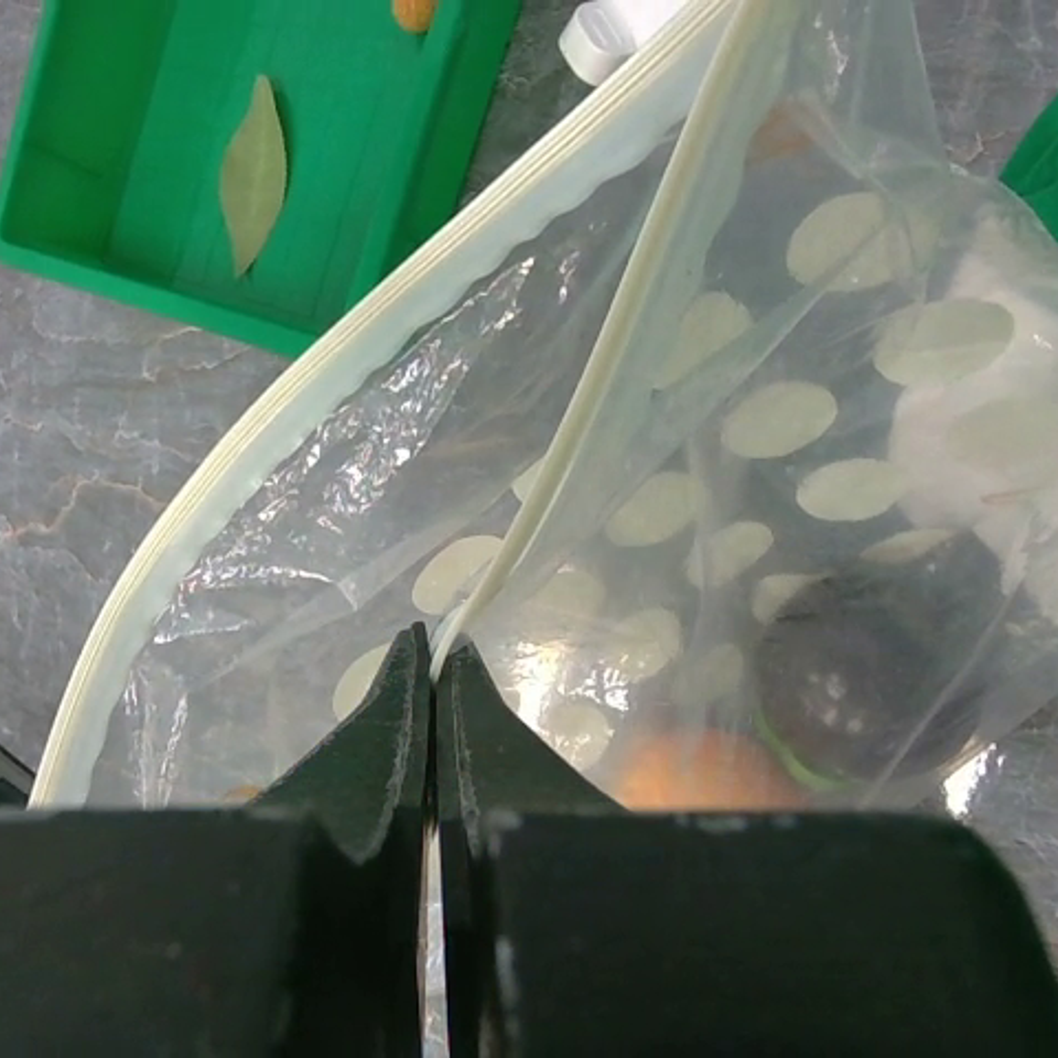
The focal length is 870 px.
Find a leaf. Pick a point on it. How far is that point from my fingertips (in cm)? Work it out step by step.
Where the fingertips would meet: at (436, 651), depth ~ 14.9 cm
Leaf: at (256, 144), depth ~ 43.7 cm
Ahead = object depth - fingertip depth = 43.7 - 14.9 = 28.8 cm
Right of the fingertips ~ -9.5 cm
Down from the fingertips ~ -21.8 cm
Distance = sqrt(ahead**2 + right**2 + down**2) = sqrt(28.8**2 + (-9.5)**2 + (-21.8)**2) = 37.3 cm
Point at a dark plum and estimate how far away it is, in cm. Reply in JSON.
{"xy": [849, 686], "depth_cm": 28.6}
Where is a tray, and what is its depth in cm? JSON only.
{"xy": [146, 155], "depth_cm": 47.6}
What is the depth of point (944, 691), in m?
0.286
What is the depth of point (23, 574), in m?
0.513
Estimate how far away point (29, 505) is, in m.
0.513
